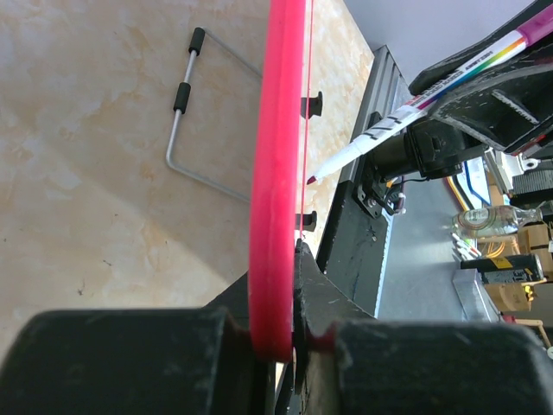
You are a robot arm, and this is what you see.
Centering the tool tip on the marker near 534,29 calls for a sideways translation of 11.9 cm to the right.
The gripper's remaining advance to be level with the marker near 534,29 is 8.7 cm.
